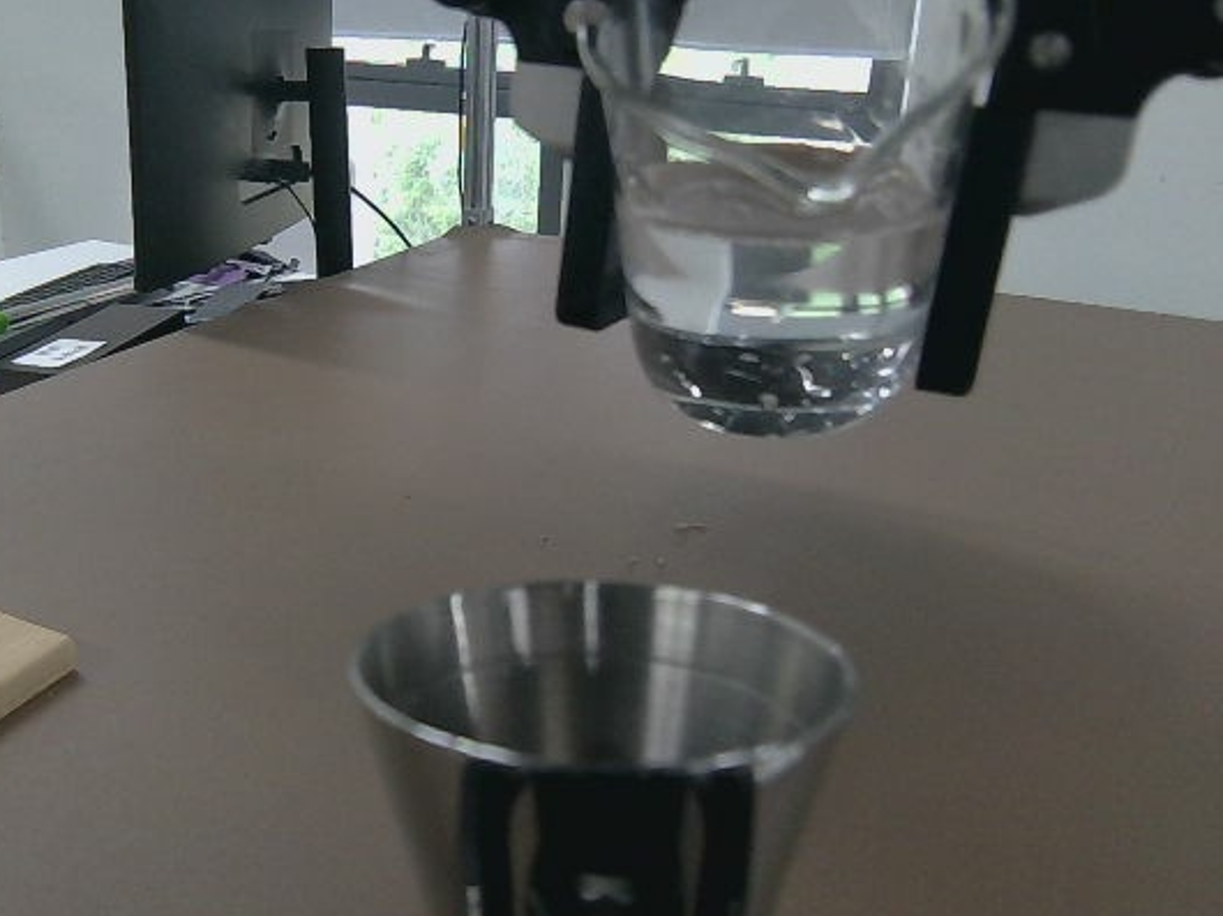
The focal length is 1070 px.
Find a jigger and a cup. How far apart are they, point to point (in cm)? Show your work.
Jigger: pixel (610, 836), depth ≈ 13.3 cm
Cup: pixel (790, 51), depth ≈ 12.4 cm
Gap across the image ≈ 9.6 cm
Depth gap = 13.3 - 12.4 = 0.9 cm
Straight-line distance = √(gap across the image² + depth gap²) = √(9.6² + 0.9²) = 9.6 cm
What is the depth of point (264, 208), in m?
1.17
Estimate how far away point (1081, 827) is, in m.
0.40
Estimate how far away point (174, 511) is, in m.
0.62
